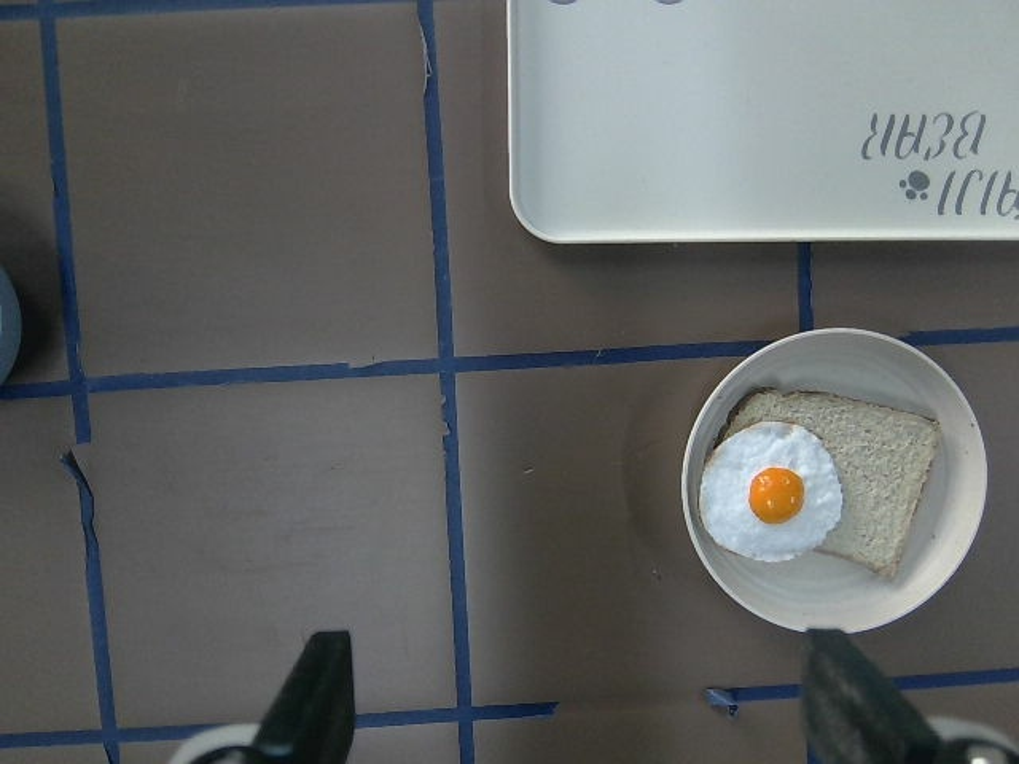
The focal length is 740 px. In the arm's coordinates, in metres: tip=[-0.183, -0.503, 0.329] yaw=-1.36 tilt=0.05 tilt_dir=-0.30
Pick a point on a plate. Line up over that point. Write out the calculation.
Plate: at (819, 589)
Spot straight below the gripper: (520, 440)
Error right in the picture: about 0.201 m
Error up in the picture: about -0.102 m
Picture right, in the arm's axes = (cos(yaw), sin(yaw)) = (cos(-1.36), sin(-1.36)) = (0.209, -0.978)
Picture up, in the arm's axes = (-sin(yaw), cos(yaw)) = (0.978, 0.209)
Move = error right * picture right + error up * picture up = 0.201 * (0.209, -0.978) + (-0.102) * (0.978, 0.209) = (-0.058, -0.218) m
New position = tip + move = (-0.183, -0.503) + (-0.058, -0.218) = (-0.241, -0.721) m
Distance to move = sqrt((-0.058)^2 + (-0.218)^2) = 0.226 m
Already lined up (within 0.02 m)? 0.226 >= 0.02, so no
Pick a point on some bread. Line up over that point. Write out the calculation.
Bread: at (882, 446)
Spot straight below the gripper: (520, 440)
Error right in the picture: about 0.236 m
Error up in the picture: about -0.005 m
Picture right, in the arm's axes = (cos(yaw), sin(yaw)) = (cos(-1.36), sin(-1.36)) = (0.209, -0.978)
Picture up, in the arm's axes = (-sin(yaw), cos(yaw)) = (0.978, 0.209)
Move = error right * picture right + error up * picture up = 0.236 * (0.209, -0.978) + (-0.005) * (0.978, 0.209) = (0.044, -0.232) m
New position = tip + move = (-0.183, -0.503) + (0.044, -0.232) = (-0.139, -0.735) m
Distance to move = sqrt(0.044^2 + (-0.232)^2) = 0.236 m
Already lined up (within 0.02 m)? 0.236 >= 0.02, so no
